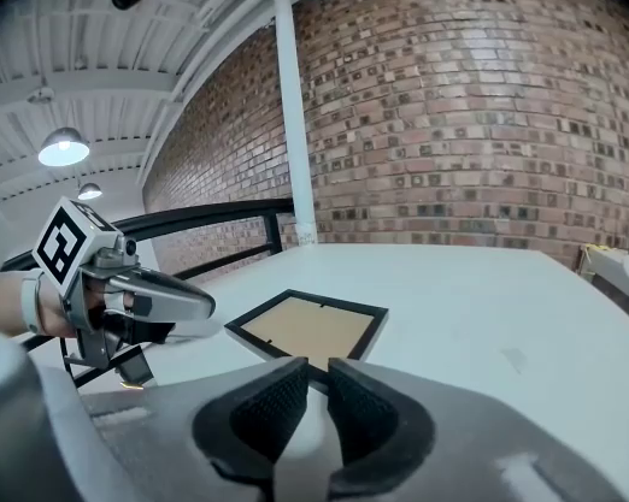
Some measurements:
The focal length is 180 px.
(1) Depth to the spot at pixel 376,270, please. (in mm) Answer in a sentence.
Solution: The picture puts the spot at pixel 376,270 at a depth of 353 millimetres.
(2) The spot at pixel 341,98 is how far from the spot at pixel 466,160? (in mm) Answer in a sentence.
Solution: The actual distance between the spot at pixel 466,160 and the spot at pixel 341,98 is close to 617 millimetres.
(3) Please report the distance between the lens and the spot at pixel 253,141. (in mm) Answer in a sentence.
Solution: Looking through the camera, the spot at pixel 253,141 is about 1100 millimetres away.
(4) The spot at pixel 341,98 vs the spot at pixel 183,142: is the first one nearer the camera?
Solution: Yep.
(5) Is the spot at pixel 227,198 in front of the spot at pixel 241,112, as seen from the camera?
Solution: Nope.
